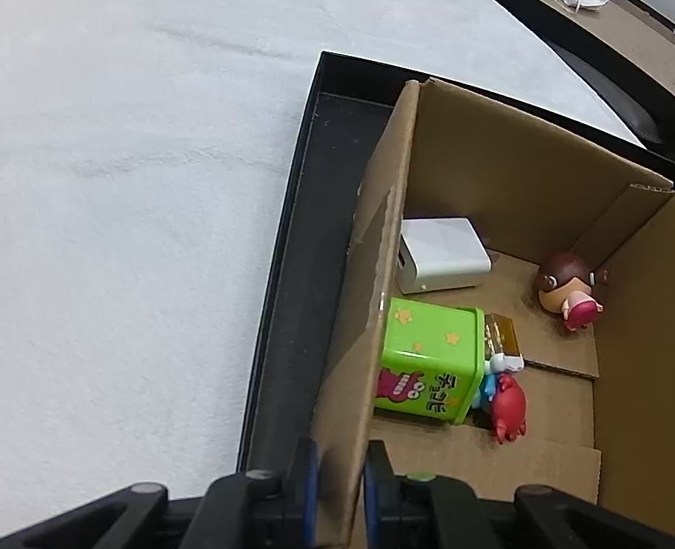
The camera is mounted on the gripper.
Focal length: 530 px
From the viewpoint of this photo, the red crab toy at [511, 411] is 0.221 metres away.
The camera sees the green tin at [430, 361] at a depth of 0.200 metres.
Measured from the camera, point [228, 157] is 0.308 metres away.
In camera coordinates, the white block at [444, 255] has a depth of 0.255 metres.
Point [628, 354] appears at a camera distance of 0.237 metres.
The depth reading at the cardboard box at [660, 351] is 0.213 metres.
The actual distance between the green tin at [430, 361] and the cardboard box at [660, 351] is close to 0.117 metres.
